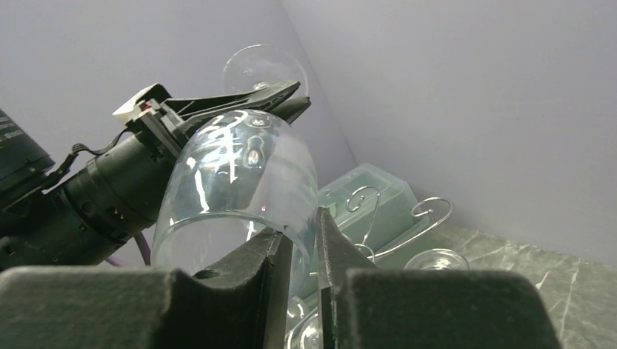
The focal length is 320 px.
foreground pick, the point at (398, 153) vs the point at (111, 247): The point at (111, 247)
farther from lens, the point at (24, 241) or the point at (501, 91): The point at (501, 91)
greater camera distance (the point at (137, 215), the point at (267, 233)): The point at (137, 215)
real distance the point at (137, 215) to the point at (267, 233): 0.14 m
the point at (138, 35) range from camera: 0.70 m
